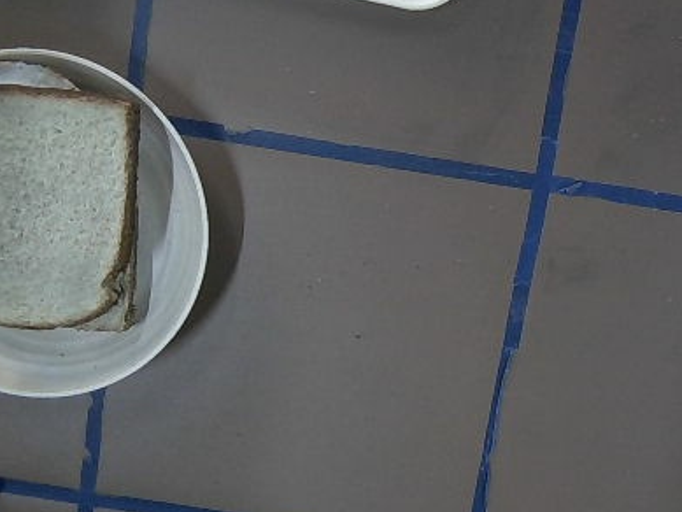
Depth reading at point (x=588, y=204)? 18.6 inches from the camera.
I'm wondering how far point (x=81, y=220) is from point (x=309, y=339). Just about 5.8 inches.
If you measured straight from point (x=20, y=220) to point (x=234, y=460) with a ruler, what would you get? Close to 7.6 inches.
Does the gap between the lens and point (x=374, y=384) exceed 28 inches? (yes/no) No
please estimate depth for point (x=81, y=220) Looks like 18.5 inches.
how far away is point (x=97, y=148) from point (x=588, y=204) I get 11.1 inches.
